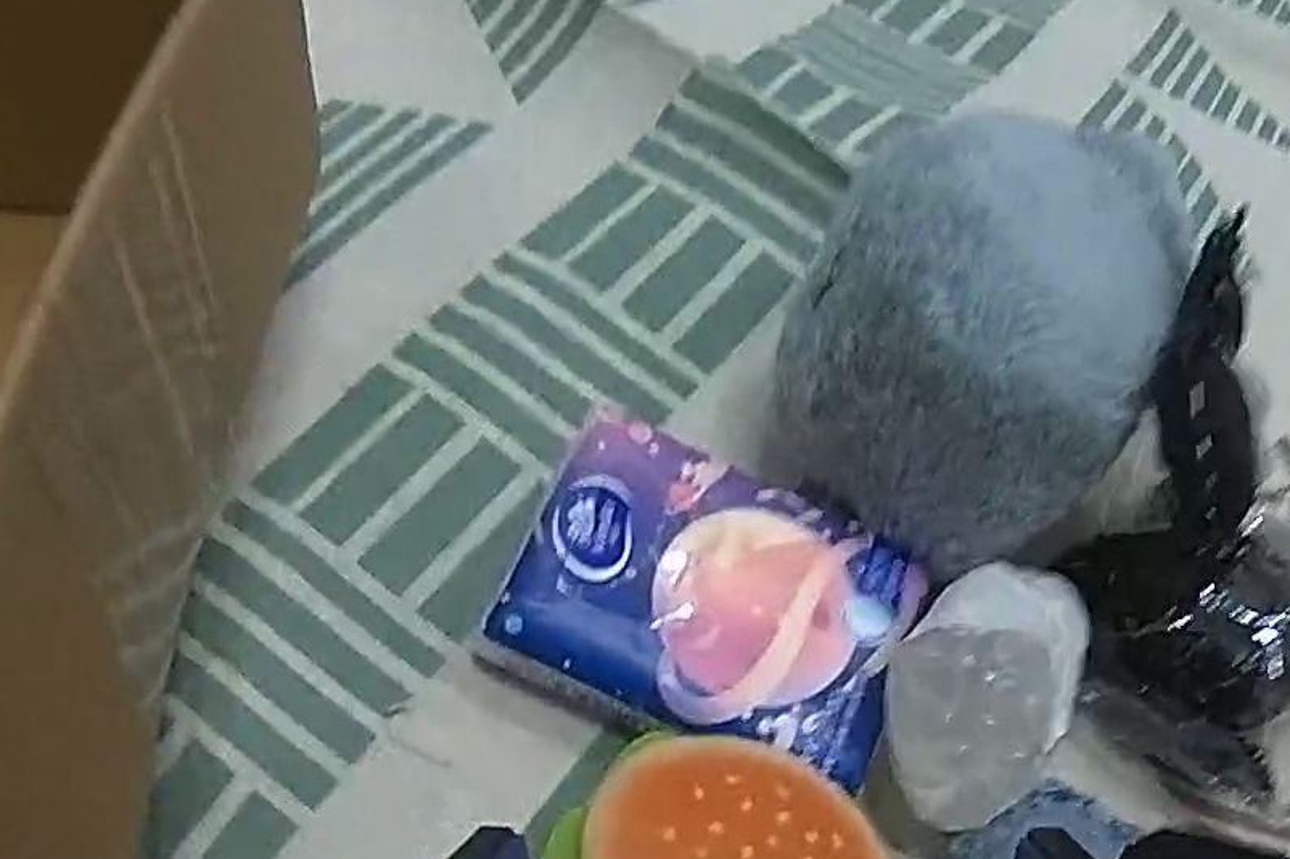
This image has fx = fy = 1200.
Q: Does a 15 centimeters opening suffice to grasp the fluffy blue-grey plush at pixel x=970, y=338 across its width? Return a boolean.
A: true
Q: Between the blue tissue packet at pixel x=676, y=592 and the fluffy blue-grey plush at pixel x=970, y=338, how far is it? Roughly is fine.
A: about 7 centimeters
